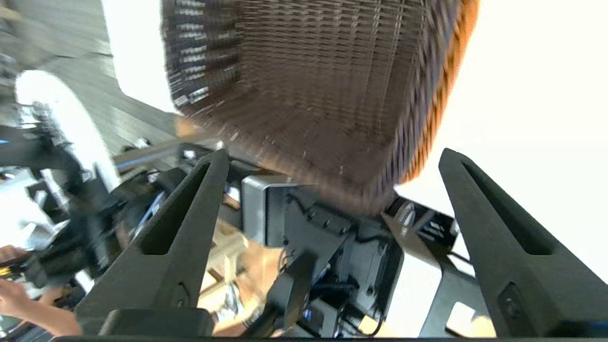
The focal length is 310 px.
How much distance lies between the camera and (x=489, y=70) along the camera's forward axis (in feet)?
1.04

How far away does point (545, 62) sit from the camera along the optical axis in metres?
0.29

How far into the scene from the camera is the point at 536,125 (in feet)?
1.01

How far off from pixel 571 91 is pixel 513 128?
5.5 centimetres

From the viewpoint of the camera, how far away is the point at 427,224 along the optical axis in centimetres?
40.0

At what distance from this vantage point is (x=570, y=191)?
30.9 cm

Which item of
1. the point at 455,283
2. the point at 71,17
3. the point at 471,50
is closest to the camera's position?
the point at 471,50

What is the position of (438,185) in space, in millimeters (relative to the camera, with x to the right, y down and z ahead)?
(165, 15, 376)

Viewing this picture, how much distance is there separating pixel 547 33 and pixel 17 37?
13.253 feet

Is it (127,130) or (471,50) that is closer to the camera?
(471,50)

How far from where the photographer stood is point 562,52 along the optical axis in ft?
0.92

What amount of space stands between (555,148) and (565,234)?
0.09 m

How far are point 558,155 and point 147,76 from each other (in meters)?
0.76

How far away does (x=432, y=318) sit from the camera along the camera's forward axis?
15.94 inches

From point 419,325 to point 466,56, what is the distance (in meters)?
0.35

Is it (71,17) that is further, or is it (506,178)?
(71,17)

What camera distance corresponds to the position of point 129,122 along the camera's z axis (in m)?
2.16

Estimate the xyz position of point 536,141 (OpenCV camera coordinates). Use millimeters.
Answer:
(239, -32, 313)

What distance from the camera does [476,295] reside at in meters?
0.36

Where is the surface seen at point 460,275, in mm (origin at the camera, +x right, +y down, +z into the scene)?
(189, 123, 368)

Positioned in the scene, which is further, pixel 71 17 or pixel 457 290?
pixel 71 17

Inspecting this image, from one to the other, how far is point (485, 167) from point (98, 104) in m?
2.75

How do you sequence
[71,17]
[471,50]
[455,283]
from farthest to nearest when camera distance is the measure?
[71,17], [455,283], [471,50]
